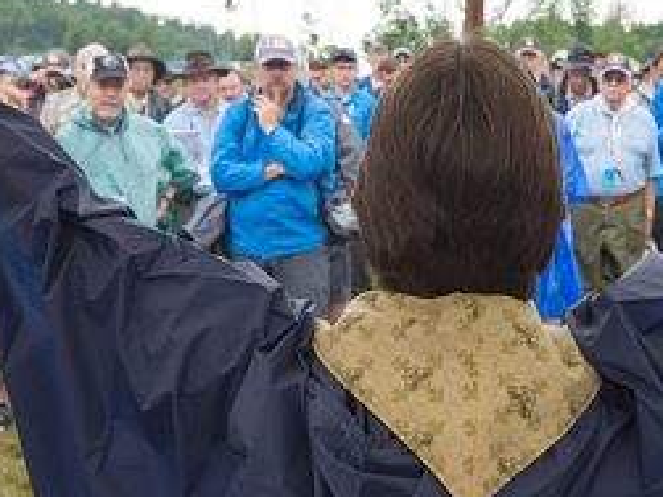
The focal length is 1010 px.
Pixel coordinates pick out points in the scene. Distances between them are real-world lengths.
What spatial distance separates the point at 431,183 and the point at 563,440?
0.32 m

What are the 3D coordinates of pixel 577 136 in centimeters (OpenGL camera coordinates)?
(168, 76, -678)

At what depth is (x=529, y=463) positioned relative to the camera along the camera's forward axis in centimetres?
105

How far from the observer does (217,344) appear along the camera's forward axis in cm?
118

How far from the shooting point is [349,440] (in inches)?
42.3

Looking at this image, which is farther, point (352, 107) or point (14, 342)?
point (352, 107)

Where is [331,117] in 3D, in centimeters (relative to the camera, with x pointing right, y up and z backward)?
(1, 71, -547)

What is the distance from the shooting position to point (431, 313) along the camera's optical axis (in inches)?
45.3

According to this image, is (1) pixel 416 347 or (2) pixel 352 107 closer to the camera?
(1) pixel 416 347

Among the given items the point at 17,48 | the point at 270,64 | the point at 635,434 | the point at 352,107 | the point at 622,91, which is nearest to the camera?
the point at 635,434

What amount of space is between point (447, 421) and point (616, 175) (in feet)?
19.4

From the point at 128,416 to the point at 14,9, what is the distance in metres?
64.0

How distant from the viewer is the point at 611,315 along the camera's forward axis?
1.11 m

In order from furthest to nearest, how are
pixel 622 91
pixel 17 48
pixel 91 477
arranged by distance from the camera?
1. pixel 17 48
2. pixel 622 91
3. pixel 91 477

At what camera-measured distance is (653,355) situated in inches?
43.3

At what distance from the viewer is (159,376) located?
120 cm

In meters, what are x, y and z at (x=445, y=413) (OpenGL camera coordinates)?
(0.12, -0.17, -1.06)

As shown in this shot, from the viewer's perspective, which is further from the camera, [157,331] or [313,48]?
[313,48]

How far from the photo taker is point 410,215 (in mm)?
1161

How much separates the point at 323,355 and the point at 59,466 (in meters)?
0.45

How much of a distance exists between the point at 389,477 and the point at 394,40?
2101 centimetres

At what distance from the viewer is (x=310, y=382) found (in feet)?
3.72

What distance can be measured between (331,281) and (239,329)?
481 centimetres
